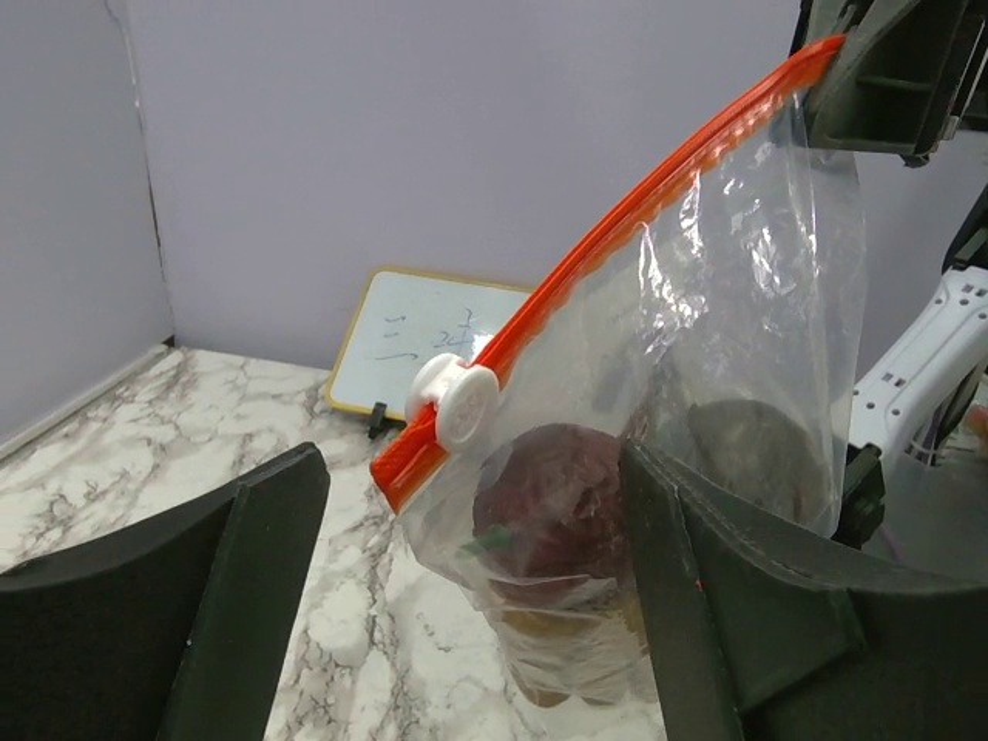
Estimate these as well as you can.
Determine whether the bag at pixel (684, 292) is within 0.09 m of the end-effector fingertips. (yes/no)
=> yes
